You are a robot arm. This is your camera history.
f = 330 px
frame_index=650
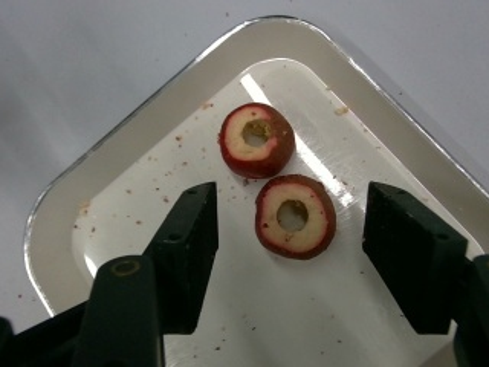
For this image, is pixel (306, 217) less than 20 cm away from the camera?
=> Yes.
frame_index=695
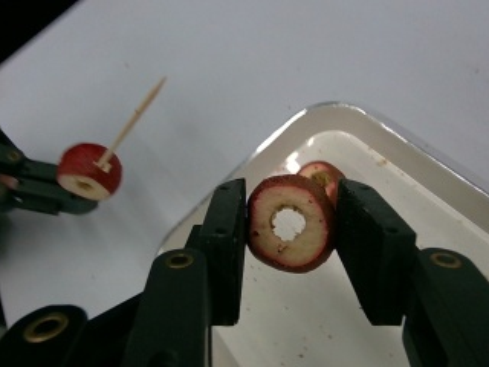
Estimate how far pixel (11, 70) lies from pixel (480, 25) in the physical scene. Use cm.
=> Approximately 44.5 cm.
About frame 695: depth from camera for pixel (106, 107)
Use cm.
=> It's roughly 29.2 cm from the lens.
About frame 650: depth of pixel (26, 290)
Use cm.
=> Estimated at 15.5 cm.
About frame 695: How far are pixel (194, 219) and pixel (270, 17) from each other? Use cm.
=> Approximately 17.5 cm.
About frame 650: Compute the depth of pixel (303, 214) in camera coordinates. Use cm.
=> Its depth is about 11.5 cm.
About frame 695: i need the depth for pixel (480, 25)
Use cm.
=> Somewhere near 19.1 cm.
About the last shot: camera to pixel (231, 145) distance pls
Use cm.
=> Its depth is about 22.5 cm.
